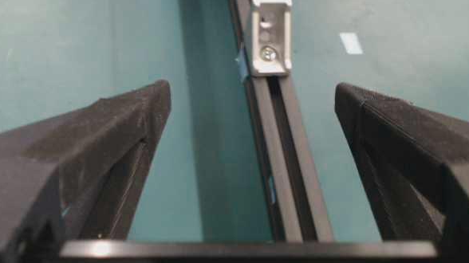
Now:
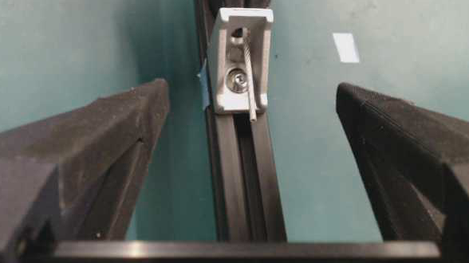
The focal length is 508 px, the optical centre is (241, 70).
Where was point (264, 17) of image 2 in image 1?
[285, 3]
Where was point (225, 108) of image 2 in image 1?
[259, 71]
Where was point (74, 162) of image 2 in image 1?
on the gripper
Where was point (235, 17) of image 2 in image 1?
[264, 4]
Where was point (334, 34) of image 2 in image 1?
[341, 34]
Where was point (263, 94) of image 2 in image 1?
[287, 60]
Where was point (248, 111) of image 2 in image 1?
[277, 72]
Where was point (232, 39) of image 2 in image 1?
[262, 23]
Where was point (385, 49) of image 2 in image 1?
[383, 44]
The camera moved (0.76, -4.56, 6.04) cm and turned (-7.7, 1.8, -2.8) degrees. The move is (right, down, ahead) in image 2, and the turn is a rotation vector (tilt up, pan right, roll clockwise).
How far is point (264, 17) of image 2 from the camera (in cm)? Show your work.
Match in image 1: (285, 3)
Lens distortion: small
Corrected for the turn = (285, 3) rotated by (7.7, -1.8, 2.8) degrees = (275, -66)
Shift in y = -66 - 17 = -83 px
Pixels from centre = -66 - 70 = -136 px
Depth = (focal length × move down - pixels from centre × move ahead) / shift = (508 × (-4.56) - (-136) × 6.04) / (-83) = (-2316.48 - (-821.44)) / (-83) = -1495.04 / (-83) = 18.0 cm
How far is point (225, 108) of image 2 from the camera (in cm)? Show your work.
Match in image 1: (259, 71)
Lens distortion: small
Corrected for the turn = (259, 71) rotated by (7.7, -1.8, 2.8) degrees = (245, 3)
Shift in y = 3 - 108 = -105 px
Pixels from centre = 3 - 70 = -67 px
Depth = (focal length × move down - pixels from centre × move ahead) / shift = (508 × (-4.56) - (-67) × 6.04) / (-105) = (-2316.48 - (-404.68)) / (-105) = -1911.8 / (-105) = 18.2 cm
